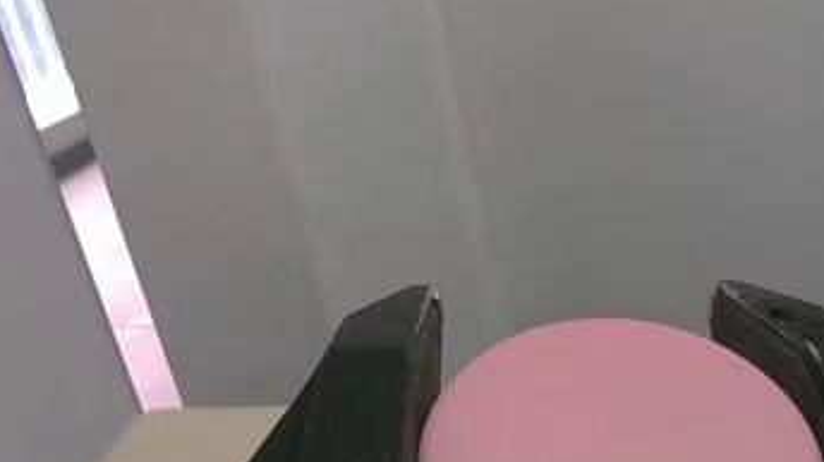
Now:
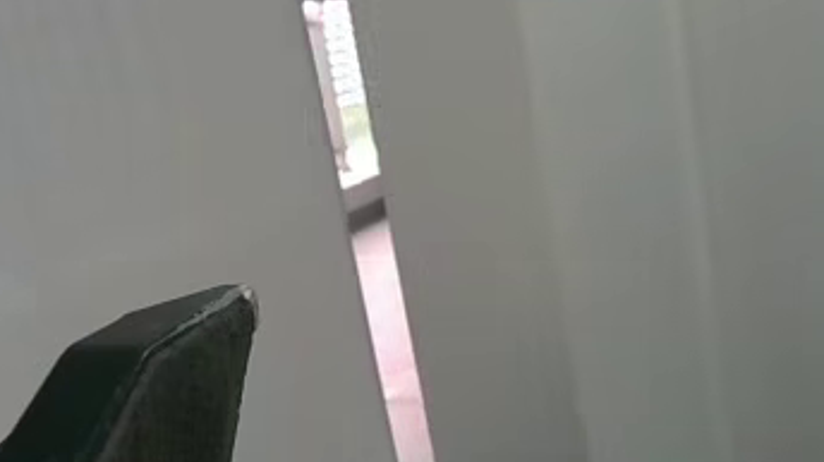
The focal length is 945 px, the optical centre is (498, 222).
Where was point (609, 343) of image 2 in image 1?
[361, 251]
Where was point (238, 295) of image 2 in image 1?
on the gripper
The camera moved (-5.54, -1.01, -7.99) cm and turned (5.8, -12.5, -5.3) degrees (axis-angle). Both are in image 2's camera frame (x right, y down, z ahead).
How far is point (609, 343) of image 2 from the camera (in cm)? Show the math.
In image 1: (361, 251)
Lens distortion: small
Without the rotation = (361, 251) rotated by (-5.8, 12.5, 5.3) degrees = (561, 344)
Shift in x = 561 - 609 = -48 px
Pixels from centre = 561 - 498 = 63 px
Depth = (focal length × move right - pixels from centre × move ahead) / shift = (945 × (-5.54) - 63 × (-7.99)) / (-48) = (-5235.3 - (-503.37)) / (-48) = -4731.93 / (-48) = 98.6 cm
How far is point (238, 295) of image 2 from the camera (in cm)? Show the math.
In image 1: it moves with the camera, so can't triangulate
Estimated depth ≈ 9.8 cm
